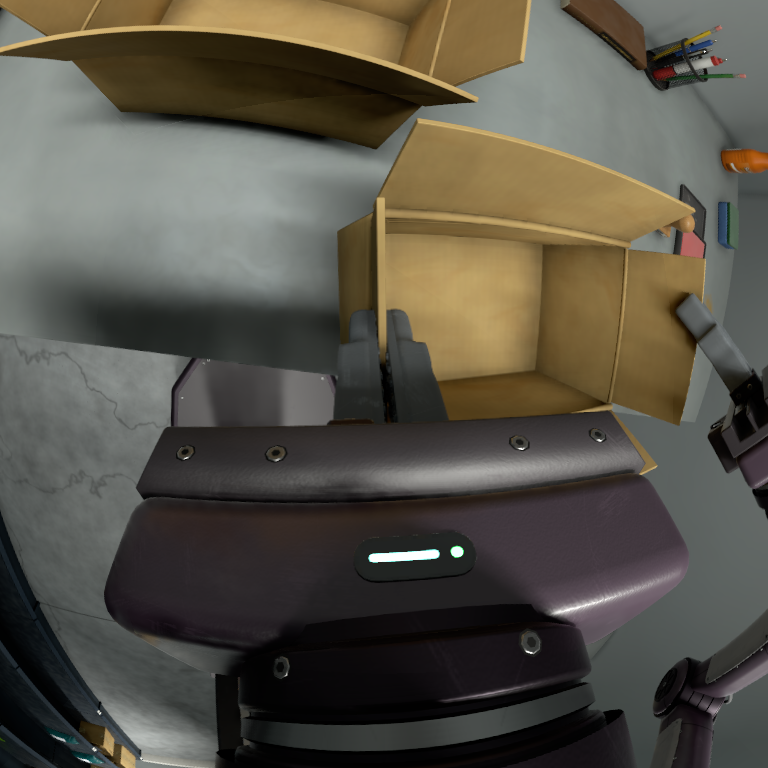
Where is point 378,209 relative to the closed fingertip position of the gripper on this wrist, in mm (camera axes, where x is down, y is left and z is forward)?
(-36, 0, -45)

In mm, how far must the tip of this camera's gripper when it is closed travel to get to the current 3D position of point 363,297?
61

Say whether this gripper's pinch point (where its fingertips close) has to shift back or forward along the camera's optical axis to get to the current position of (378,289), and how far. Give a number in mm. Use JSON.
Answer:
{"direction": "back", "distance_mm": 36}

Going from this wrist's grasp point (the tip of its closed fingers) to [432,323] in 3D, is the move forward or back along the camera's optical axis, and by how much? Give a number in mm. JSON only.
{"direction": "forward", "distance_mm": 162}

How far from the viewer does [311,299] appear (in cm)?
33.4

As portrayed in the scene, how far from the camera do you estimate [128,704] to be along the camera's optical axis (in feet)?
5.006

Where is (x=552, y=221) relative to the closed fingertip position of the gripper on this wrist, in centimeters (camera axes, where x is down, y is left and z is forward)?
(-7.9, -10.9, 4.0)

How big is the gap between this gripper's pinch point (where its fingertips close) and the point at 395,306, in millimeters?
154

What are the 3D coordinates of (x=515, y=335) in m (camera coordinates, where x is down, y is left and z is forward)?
(-0.049, -0.133, 0.355)

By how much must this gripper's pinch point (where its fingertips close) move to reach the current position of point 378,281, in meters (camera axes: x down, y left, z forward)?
(-0.012, 0.000, -0.036)

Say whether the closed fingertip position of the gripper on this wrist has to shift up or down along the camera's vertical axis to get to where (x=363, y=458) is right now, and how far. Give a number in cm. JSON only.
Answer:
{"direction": "down", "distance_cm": 3.9}

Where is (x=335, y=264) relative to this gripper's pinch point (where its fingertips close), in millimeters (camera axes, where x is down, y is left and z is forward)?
(-87, 43, 168)

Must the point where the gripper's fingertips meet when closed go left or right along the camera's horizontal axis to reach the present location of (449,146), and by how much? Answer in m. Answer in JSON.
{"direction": "right", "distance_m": 0.029}

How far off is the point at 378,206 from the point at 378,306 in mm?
36

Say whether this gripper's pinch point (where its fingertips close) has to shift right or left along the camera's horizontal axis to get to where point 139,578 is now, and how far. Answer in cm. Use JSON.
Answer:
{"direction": "left", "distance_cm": 3.8}

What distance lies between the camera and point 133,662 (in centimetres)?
141.8

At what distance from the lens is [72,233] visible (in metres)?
0.239

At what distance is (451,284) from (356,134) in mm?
162

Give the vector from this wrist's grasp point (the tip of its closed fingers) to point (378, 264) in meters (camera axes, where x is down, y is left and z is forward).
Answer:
(-0.017, 0.000, -0.038)
